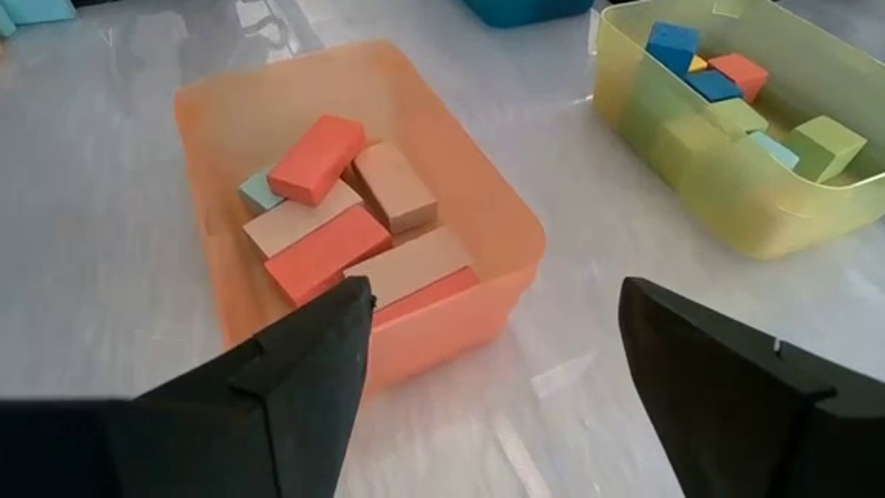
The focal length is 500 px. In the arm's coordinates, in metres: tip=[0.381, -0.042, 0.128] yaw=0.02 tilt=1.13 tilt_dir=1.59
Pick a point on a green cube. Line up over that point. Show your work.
Green cube: pixel (822, 142)
Spot straight below the gripper: (474, 488)
Error right in the picture ≈ 0.218 m
Error up in the picture ≈ 0.181 m
Picture right, in the arm's axes = (cos(yaw), sin(yaw)) = (cos(0.02), sin(0.02)) = (1.000, 0.020)
Picture up, in the arm's axes = (-sin(yaw), cos(yaw)) = (-0.020, 1.000)
Move = error right × picture right + error up × picture up = 0.218 × (1.000, 0.020) + 0.181 × (-0.020, 1.000) = (0.214, 0.185) m
New position = tip + move = (0.381, -0.042) + (0.214, 0.185) = (0.595, 0.143) m
Length of the move = √(0.214² + 0.185²) = 0.283 m
Lined up to begin with (within 0.02 m)? 0.283 ≥ 0.02, so no
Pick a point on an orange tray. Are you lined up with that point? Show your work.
Orange tray: pixel (246, 112)
Spot straight below the gripper: (474, 488)
Error right in the picture ≈ -0.123 m
Error up in the picture ≈ 0.181 m
Picture right, in the arm's axes = (cos(yaw), sin(yaw)) = (cos(0.02), sin(0.02)) = (1.000, 0.020)
Picture up, in the arm's axes = (-sin(yaw), cos(yaw)) = (-0.020, 1.000)
Move = error right × picture right + error up × picture up = -0.123 × (1.000, 0.020) + 0.181 × (-0.020, 1.000) = (-0.127, 0.179) m
New position = tip + move = (0.381, -0.042) + (-0.127, 0.179) = (0.254, 0.137) m
Length of the move = √((-0.127)² + 0.179²) = 0.219 m
Lined up (within 0.02 m)? 0.219 ≥ 0.02, so no
